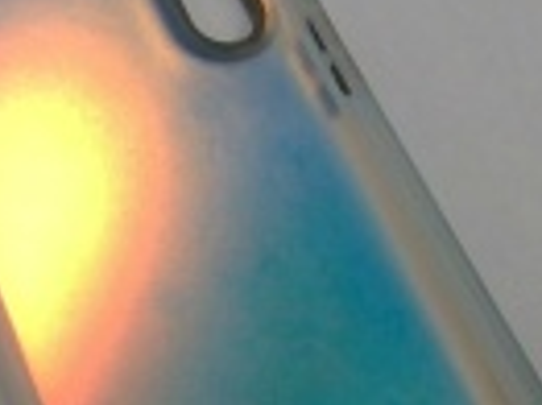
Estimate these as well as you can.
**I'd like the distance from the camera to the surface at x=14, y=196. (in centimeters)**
13.8 cm

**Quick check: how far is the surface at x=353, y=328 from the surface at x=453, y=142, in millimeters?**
44 mm

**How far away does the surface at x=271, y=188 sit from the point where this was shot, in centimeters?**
15.5 cm

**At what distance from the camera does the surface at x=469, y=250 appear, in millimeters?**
163 mm

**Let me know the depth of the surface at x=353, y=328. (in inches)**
5.8 in

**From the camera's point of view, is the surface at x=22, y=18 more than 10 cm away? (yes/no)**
Yes

